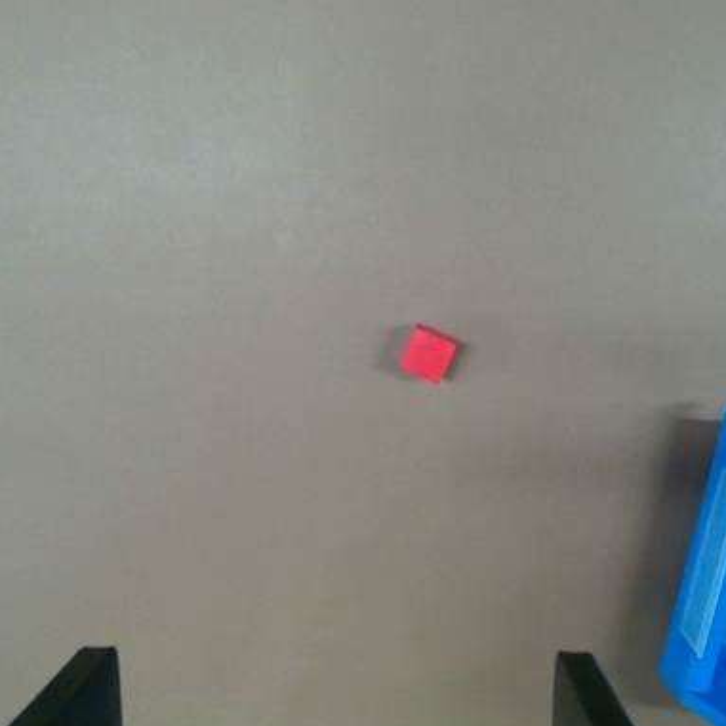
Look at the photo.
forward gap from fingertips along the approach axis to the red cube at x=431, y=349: 43.9 cm
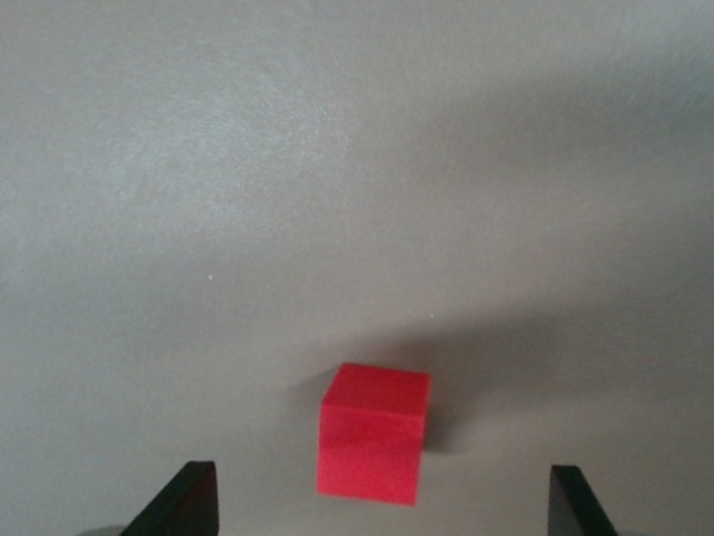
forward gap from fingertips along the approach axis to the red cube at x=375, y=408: 3.3 cm
